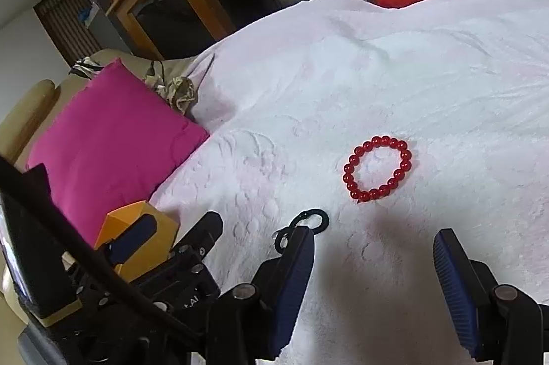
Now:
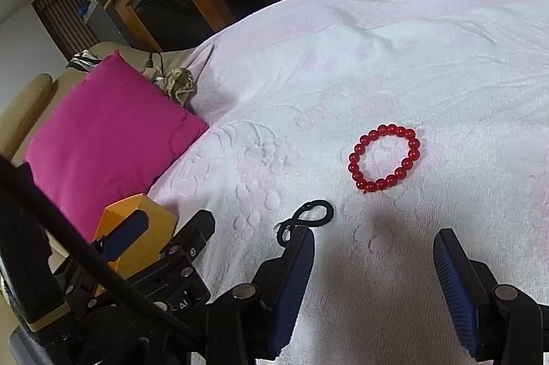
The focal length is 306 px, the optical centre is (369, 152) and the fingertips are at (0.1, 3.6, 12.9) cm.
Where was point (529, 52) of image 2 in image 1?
[521, 63]
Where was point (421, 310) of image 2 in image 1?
[411, 314]
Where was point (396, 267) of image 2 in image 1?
[387, 274]
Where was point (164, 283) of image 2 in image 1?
[175, 280]
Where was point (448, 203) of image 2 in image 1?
[438, 212]
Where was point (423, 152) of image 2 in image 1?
[415, 163]
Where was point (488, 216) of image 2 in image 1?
[476, 226]
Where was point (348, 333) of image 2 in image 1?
[342, 336]
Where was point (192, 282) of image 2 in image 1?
[202, 278]
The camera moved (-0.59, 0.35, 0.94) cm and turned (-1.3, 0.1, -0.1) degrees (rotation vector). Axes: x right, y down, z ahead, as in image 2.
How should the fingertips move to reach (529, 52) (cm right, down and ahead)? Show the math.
Match in image 1: (521, 63)
Lens distortion: too large to triangulate
Depth ≈ 28.0 cm
Right of the camera ≈ 17.0 cm
Down from the camera ≈ -10.6 cm
From the fingertips = (right, down, depth) - fingertips = (17.0, -10.6, 28.0) - (0.1, 3.6, 12.9) = (16.9, -14.2, 15.1) cm
Is that point where the fingertips would close? no
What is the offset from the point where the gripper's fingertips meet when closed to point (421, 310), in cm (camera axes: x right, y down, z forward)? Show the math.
Match in image 1: (411, 314)
Lens distortion: too large to triangulate
Depth ≈ 17.1 cm
Right of the camera ≈ 3.3 cm
Down from the camera ≈ 9.8 cm
From the fingertips = (right, down, depth) - fingertips = (3.3, 9.8, 17.1) - (0.1, 3.6, 12.9) = (3.2, 6.2, 4.2) cm
Is that point where the fingertips would close? no
